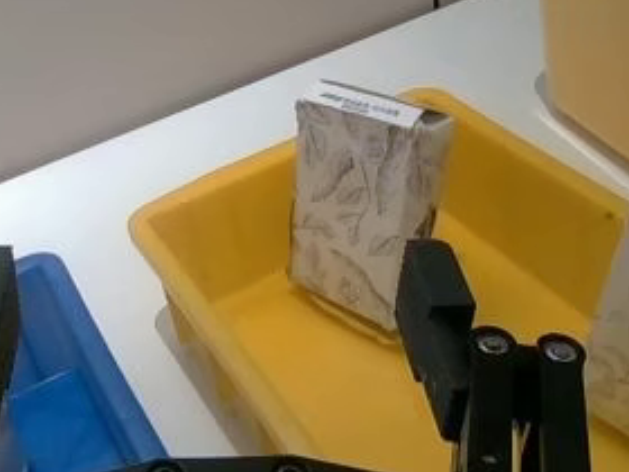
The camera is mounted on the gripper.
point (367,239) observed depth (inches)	16
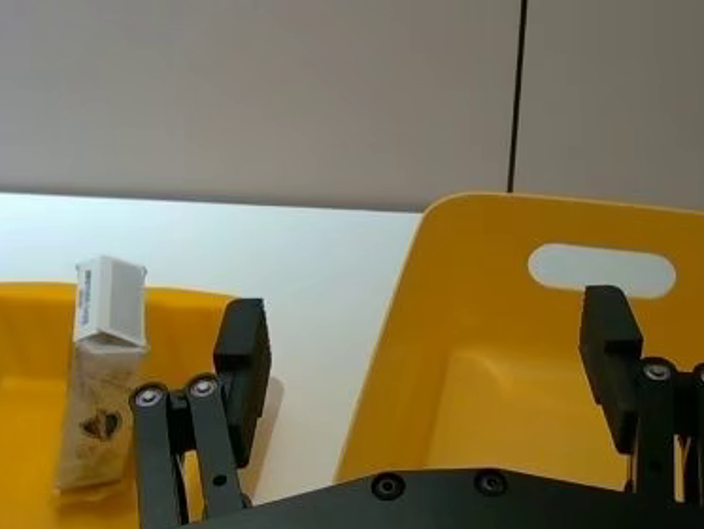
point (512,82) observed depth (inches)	21
